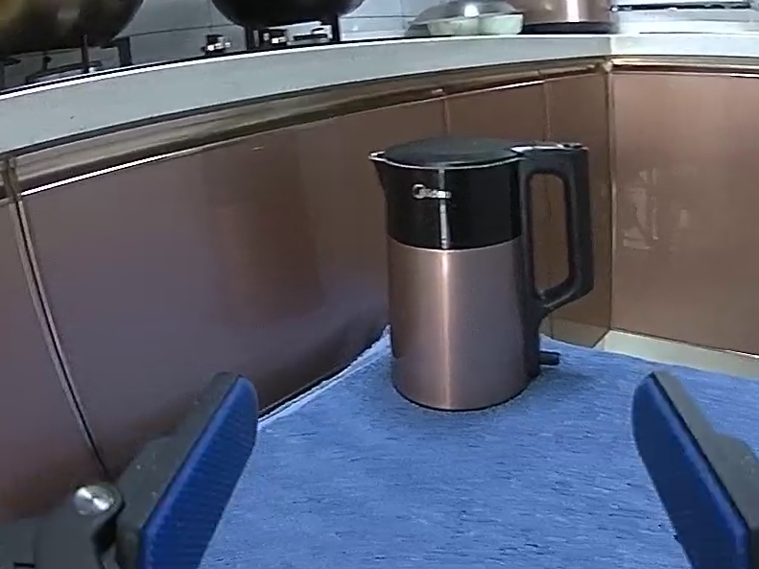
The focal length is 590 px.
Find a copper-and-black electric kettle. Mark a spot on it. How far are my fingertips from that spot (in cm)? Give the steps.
Where the fingertips would meet: at (445, 370), depth ≈ 13.1 cm
Copper-and-black electric kettle: at (466, 301), depth ≈ 52.0 cm
Ahead = object depth - fingertip depth = 52.0 - 13.1 = 38.9 cm
Right of the fingertips ≈ 1.8 cm
Down from the fingertips ≈ 4.0 cm
Total distance = √(ahead² + right² + down²) = √(38.9² + 1.8² + 4.0²) = 39.1 cm
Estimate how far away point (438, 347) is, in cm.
53.1
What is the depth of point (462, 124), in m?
0.837
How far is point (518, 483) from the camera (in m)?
0.429
